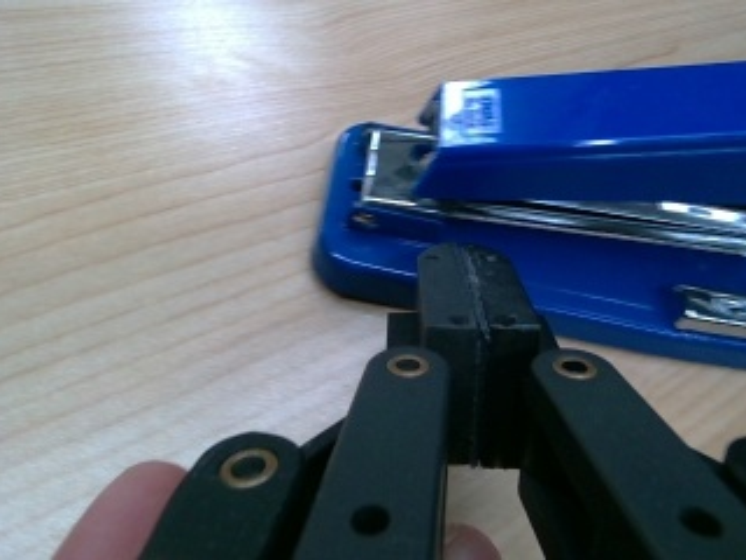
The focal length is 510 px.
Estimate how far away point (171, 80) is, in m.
0.145
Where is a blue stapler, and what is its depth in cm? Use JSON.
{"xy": [590, 171], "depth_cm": 9.8}
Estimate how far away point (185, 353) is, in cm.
10.5
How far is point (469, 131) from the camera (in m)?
0.100
